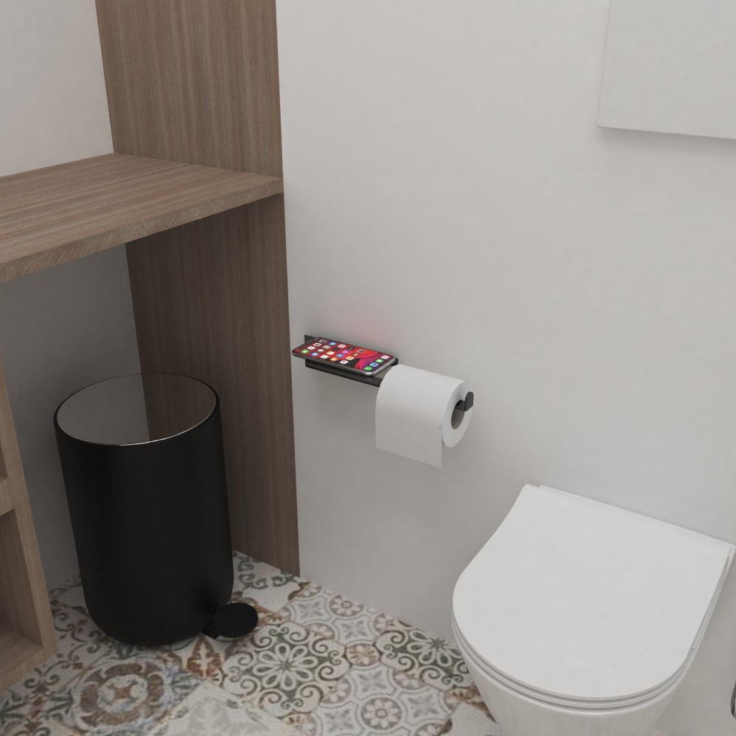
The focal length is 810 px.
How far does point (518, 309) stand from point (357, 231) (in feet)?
1.13

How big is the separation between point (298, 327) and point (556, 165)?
0.65 m

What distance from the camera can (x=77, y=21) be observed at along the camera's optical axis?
1616 millimetres

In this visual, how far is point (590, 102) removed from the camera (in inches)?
48.1

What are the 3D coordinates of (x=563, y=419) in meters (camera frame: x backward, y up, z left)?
(-1.44, -0.09, -0.35)

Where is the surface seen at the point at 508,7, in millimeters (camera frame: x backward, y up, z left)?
(-1234, 548, -214)

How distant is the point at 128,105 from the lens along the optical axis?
1.70 meters

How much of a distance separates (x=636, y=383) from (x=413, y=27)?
69 centimetres

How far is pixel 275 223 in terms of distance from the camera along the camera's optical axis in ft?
5.32

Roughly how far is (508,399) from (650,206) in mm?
434

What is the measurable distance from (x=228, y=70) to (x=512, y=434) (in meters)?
0.87

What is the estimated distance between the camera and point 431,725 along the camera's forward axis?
158 centimetres

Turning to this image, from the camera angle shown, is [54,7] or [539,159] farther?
[54,7]

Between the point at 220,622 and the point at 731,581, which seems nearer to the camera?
the point at 731,581

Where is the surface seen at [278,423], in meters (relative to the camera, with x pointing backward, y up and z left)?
(-1.82, -0.12, 0.20)

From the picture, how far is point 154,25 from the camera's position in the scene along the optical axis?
1.58m

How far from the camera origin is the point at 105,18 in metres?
1.65

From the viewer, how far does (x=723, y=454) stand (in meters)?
1.31

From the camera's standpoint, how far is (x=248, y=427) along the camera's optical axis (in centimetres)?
188

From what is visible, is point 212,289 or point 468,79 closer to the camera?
point 468,79

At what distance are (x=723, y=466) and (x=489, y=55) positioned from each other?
2.50ft
